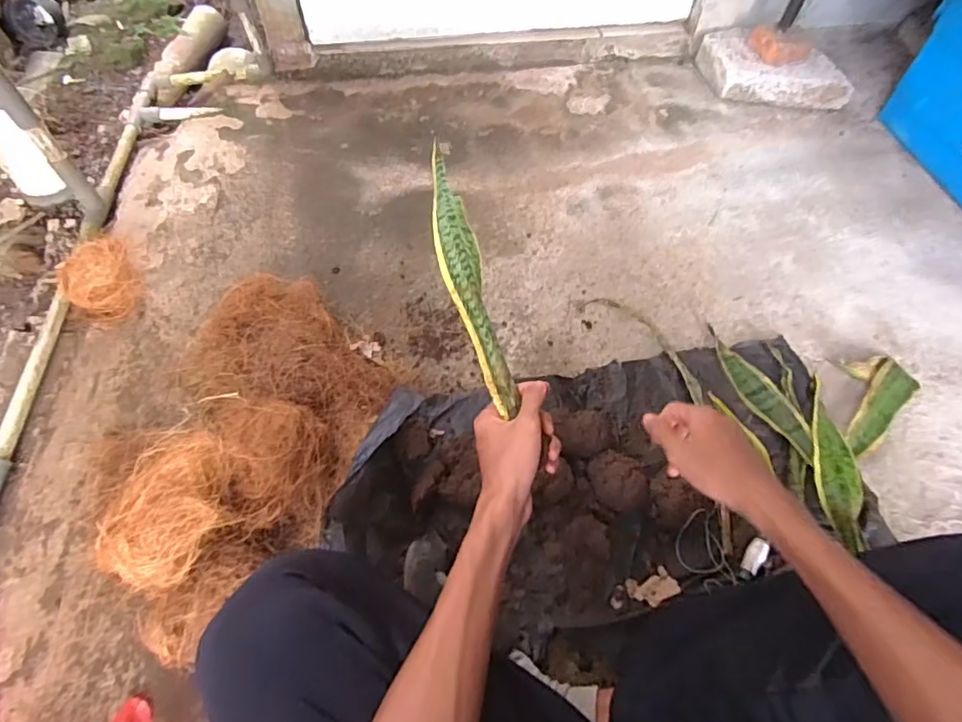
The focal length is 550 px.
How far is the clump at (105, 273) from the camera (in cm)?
78.7
